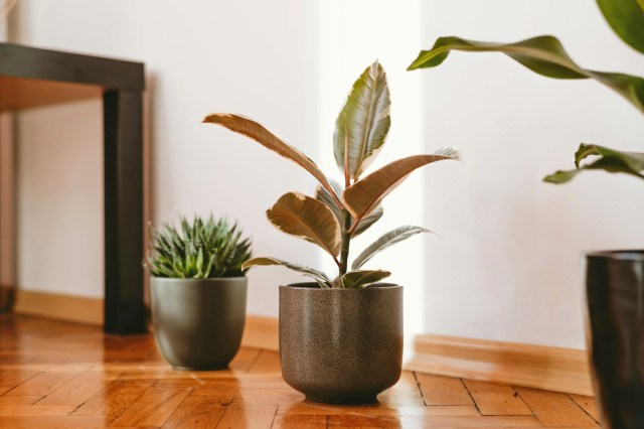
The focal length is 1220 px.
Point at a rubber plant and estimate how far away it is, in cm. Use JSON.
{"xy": [336, 198], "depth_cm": 147.4}
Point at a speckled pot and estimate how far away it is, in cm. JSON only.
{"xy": [341, 340], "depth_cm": 142.4}
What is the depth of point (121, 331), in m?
2.04
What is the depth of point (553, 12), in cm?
152.1
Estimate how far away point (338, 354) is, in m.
1.42
